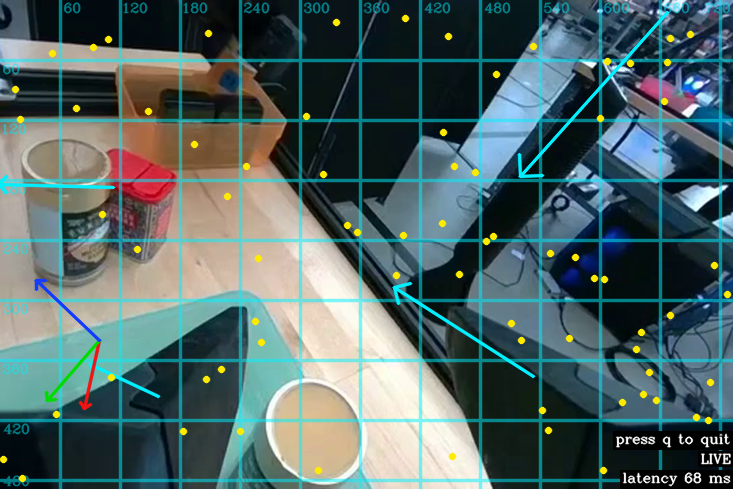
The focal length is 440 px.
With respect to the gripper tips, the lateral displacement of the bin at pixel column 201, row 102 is thirteen centimetres left.
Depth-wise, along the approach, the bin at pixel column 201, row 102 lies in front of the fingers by forty-one centimetres.
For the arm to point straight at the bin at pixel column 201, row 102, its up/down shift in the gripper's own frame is three centimetres up.
